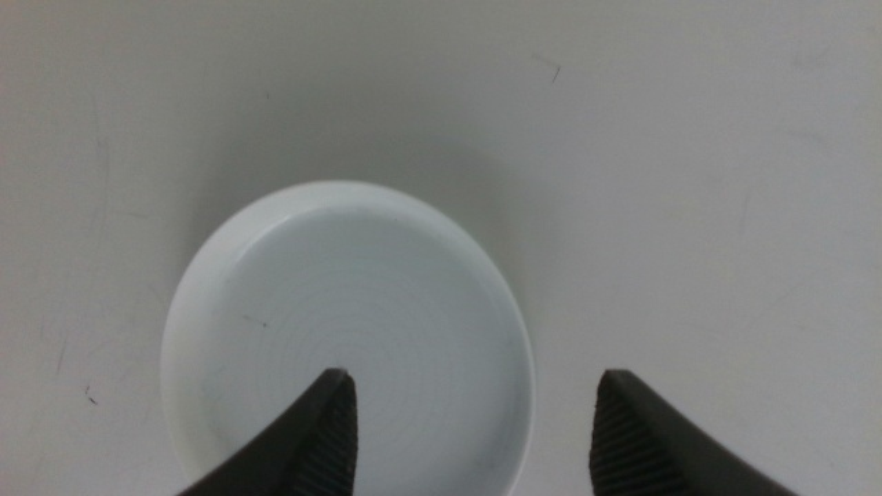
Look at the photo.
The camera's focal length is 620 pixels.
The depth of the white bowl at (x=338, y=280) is 30 centimeters.
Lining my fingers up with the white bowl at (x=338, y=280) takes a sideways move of 6 centimeters to the left.
